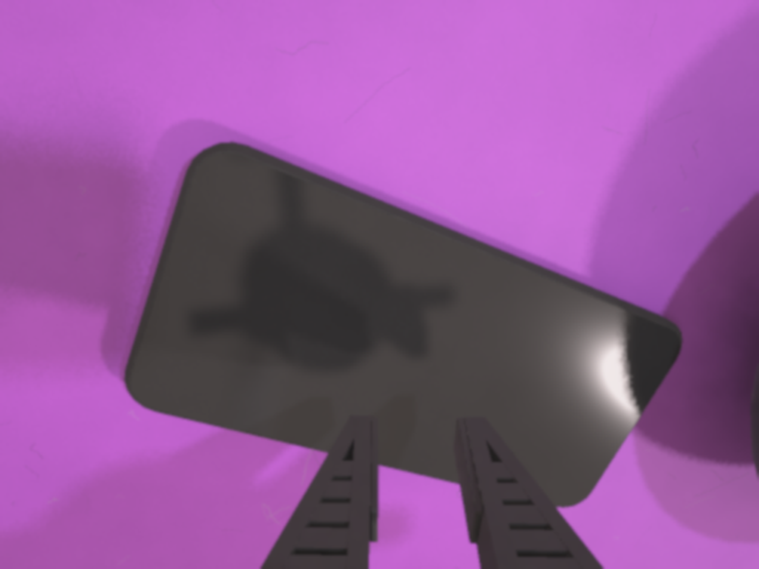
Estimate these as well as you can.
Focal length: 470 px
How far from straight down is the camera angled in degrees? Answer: 22
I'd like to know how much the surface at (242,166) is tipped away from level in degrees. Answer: 1
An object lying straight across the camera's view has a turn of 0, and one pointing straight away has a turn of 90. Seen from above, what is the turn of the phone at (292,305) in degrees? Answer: 23
